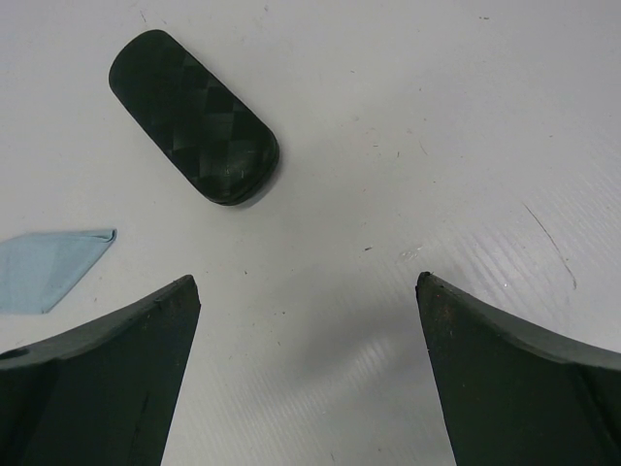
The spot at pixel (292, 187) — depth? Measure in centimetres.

24.4 centimetres

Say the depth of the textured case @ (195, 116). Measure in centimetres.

23.6 centimetres

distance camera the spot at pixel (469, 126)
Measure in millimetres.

214 millimetres

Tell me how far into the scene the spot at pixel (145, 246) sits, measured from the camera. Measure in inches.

10.8 inches

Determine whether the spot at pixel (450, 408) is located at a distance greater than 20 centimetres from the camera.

no

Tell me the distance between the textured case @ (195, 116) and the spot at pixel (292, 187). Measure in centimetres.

7.5 centimetres

